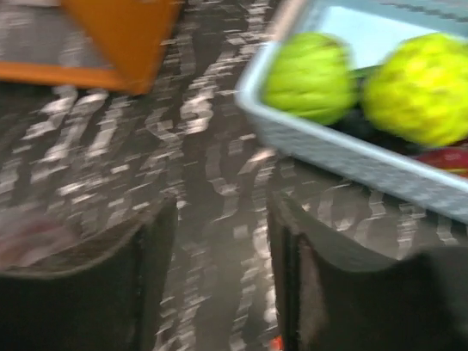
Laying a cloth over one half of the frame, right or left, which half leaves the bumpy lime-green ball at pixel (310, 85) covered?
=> right
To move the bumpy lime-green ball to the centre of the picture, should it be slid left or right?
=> left
